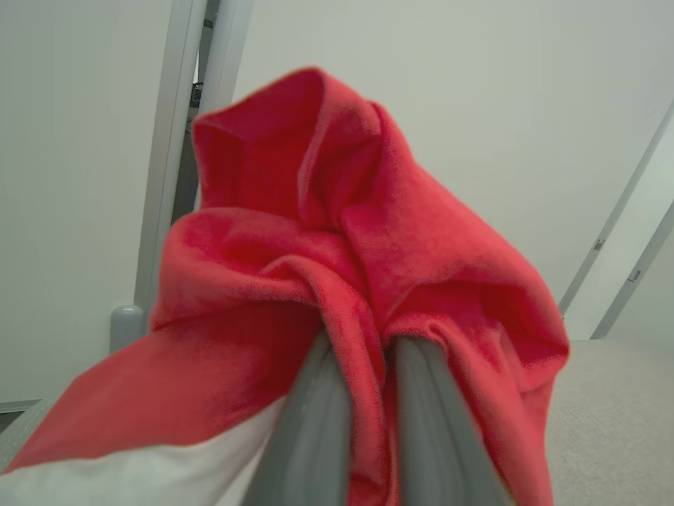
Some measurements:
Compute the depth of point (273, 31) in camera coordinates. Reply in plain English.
424 millimetres.
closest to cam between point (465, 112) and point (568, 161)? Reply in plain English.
Point (465, 112) is nearer the lens.
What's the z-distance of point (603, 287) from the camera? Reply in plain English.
859 millimetres.
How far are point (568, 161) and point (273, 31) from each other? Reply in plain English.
700 millimetres
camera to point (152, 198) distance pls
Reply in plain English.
Looks like 460 millimetres.
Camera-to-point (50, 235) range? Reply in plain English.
Around 432 millimetres.
